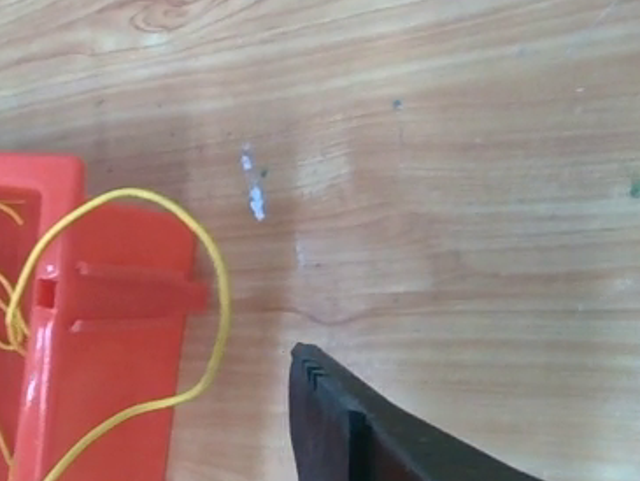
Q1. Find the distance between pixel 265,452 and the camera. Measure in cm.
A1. Roughly 23.9 cm from the viewpoint.

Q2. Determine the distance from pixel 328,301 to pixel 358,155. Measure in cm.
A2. roughly 4.5 cm

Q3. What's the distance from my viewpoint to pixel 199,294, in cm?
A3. The camera is 23.9 cm from pixel 199,294.

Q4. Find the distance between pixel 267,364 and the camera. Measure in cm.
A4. About 24.1 cm.

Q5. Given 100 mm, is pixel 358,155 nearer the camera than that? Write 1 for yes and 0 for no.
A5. 0

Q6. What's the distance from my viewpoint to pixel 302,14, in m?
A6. Close to 0.246 m.

